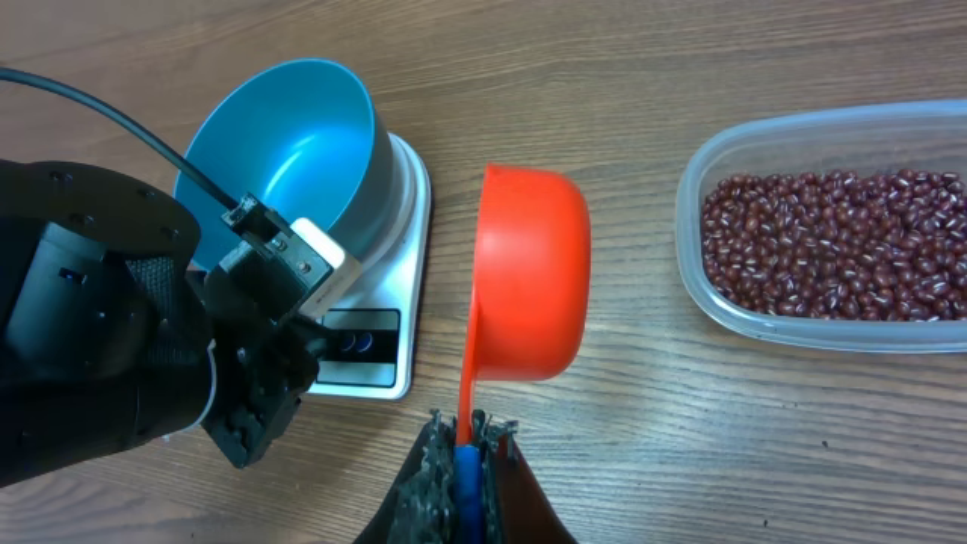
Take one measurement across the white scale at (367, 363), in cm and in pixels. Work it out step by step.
Actual size ≈ 19.9 cm
Edges: (358, 396), (405, 142)
Size in the image = √((405 - 358)² + (396 - 142)²) = 258 px
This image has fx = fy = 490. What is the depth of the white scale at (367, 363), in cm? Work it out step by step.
Depth = focal length · actual size / size in the image = 490 · 19.9 / 258 = 37.8 cm
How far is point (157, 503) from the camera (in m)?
0.39
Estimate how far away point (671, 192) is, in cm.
33.8
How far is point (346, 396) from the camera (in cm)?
36.5
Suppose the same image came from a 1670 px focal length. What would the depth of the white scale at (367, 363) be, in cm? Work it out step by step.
Depth = focal length · actual size / size in the image = 1670 · 19.9 / 258 = 128.8 cm
